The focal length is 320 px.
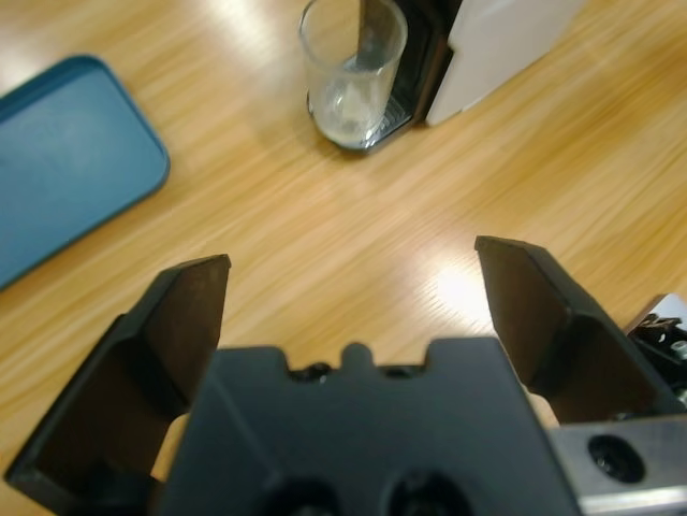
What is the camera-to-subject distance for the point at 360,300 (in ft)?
0.969

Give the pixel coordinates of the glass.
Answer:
(353, 75)

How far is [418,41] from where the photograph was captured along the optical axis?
0.754ft

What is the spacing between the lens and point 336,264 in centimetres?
29.9

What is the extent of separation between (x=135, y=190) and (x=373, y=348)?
263 millimetres

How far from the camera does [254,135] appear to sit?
0.313m

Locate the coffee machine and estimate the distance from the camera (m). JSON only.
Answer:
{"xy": [505, 42], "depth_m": 0.252}

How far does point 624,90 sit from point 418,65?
277 millimetres

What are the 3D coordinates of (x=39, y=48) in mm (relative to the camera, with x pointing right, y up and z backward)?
(-325, 239, -312)

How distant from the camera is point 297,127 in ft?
1.040

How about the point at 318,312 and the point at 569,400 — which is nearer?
the point at 569,400

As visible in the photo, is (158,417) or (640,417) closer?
(640,417)

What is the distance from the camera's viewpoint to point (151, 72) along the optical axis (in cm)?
31.6

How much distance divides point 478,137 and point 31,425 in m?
0.490

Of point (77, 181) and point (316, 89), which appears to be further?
point (77, 181)

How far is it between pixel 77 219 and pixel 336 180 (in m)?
0.240

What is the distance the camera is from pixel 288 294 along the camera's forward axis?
292 millimetres

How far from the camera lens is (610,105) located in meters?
0.343

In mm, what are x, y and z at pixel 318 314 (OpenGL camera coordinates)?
(-30, -33, -291)
